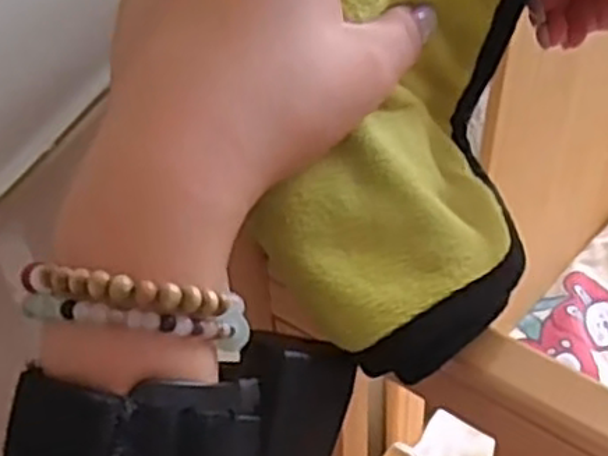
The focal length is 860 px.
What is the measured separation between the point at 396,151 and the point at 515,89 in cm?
19.9

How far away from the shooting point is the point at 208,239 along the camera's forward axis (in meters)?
0.207

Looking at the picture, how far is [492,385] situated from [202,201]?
0.109 m

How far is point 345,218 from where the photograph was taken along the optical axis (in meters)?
0.248

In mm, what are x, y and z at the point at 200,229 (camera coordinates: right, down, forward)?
(-24, 1, 205)

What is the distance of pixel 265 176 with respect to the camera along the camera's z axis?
219mm

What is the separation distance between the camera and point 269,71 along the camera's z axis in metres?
0.219

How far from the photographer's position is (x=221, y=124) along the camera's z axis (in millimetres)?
210

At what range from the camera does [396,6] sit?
0.889 ft

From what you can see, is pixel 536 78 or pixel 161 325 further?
pixel 536 78

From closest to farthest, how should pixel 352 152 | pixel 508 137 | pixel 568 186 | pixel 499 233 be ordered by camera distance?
pixel 352 152 < pixel 499 233 < pixel 508 137 < pixel 568 186

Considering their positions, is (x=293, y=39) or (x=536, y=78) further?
(x=536, y=78)

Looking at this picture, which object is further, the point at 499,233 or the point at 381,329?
the point at 499,233

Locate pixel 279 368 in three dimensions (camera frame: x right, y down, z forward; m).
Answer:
(-0.007, 0.039, 0.240)

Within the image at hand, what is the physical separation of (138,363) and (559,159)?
1.355 ft

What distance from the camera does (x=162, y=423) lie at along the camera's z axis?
19.8 cm

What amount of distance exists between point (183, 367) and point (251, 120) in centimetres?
6.2

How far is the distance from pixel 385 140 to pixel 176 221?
0.081 m

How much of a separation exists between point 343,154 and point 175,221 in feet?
0.220

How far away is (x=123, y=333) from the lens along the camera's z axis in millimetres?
197

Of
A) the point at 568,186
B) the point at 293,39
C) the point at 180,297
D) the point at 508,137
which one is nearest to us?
the point at 180,297

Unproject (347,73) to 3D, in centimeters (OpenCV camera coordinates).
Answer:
(1.2, -4.1, 23.2)

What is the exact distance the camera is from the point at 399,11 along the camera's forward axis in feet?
0.887
